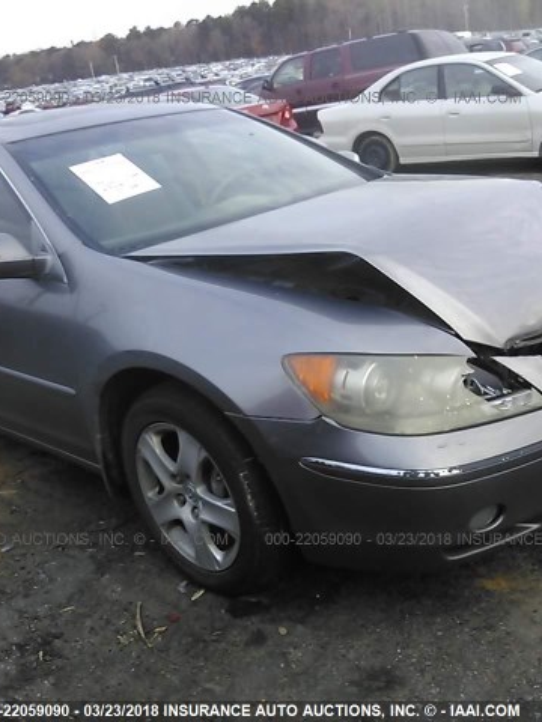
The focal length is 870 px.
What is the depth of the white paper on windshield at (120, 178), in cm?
343.0
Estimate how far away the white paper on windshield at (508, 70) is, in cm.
1024.2
